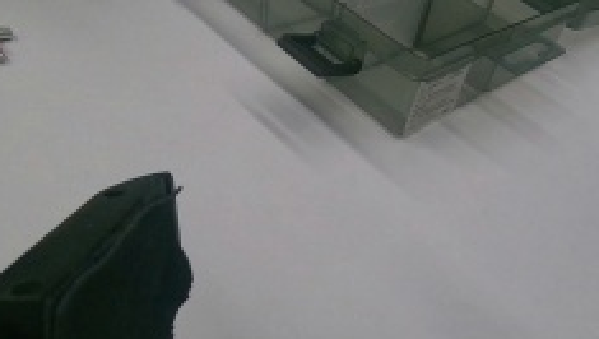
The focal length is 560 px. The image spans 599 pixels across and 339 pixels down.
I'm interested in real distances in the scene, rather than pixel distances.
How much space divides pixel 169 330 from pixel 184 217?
105 millimetres

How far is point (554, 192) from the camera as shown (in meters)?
0.224

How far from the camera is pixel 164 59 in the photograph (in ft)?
0.846

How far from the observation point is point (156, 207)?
8.6cm

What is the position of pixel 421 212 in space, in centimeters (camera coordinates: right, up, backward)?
(4.7, -1.6, -20.8)

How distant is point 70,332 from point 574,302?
174mm

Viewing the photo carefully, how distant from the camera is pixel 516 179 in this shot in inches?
8.96

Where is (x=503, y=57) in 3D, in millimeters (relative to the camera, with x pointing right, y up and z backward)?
(88, 48, -230)

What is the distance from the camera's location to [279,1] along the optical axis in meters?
0.260

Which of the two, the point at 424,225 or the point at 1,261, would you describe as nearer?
the point at 1,261

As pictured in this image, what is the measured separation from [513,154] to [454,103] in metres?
0.035

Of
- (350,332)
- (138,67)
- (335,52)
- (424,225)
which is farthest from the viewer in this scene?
(138,67)

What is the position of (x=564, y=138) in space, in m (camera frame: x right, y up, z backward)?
(0.127, 0.015, -0.253)

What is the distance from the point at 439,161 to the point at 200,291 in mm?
113

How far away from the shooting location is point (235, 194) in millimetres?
204

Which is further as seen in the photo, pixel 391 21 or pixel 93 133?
pixel 391 21

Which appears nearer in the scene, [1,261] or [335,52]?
[1,261]

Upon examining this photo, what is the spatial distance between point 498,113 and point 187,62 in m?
0.148

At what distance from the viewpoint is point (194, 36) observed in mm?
275

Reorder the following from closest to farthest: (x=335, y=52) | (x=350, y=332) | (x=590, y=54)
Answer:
1. (x=350, y=332)
2. (x=335, y=52)
3. (x=590, y=54)

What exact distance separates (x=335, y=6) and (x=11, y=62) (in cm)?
13.6

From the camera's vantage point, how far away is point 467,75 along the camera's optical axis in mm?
234

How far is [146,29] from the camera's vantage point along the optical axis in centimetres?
27.4
